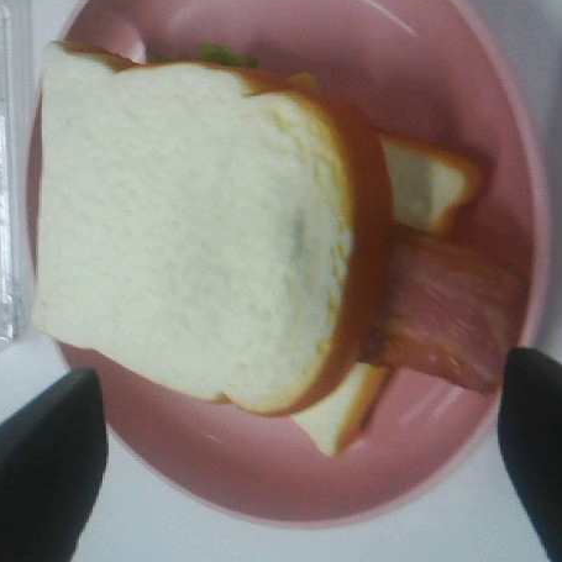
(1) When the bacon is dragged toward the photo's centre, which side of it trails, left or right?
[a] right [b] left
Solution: a
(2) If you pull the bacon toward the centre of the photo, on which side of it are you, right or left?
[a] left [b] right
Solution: a
